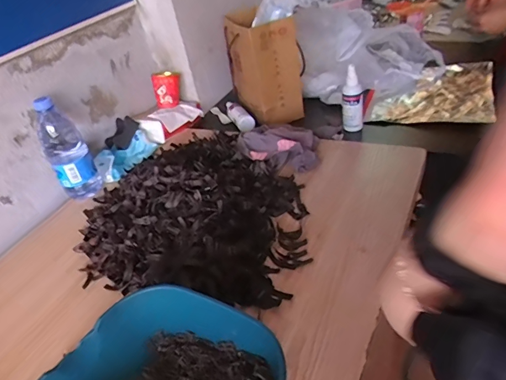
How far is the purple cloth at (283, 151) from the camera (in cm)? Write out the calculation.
Edge pixels: (237, 143), (316, 150)
Real size ≈ 14.8 cm
Size in pixels = √((316 - 237)² + (150 - 143)²) = 79 px
Focal length ≈ 410 px
Distance = focal length · real size / size in pixels = 410 · 14.8 / 79 = 76.8 cm
